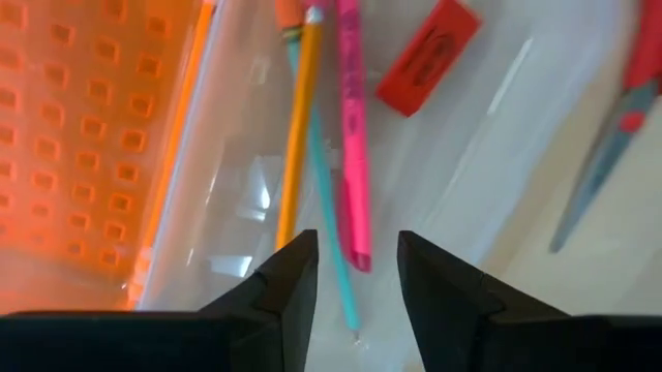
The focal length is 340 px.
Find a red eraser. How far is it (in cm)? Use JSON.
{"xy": [428, 57], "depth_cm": 14.4}
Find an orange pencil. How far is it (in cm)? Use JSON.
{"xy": [298, 145], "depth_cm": 14.8}
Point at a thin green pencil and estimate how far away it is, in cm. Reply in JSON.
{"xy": [337, 254], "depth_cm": 19.1}
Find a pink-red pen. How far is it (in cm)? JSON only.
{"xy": [352, 134], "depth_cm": 15.3}
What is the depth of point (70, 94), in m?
0.148
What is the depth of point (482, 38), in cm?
15.3
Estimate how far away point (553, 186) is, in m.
0.190
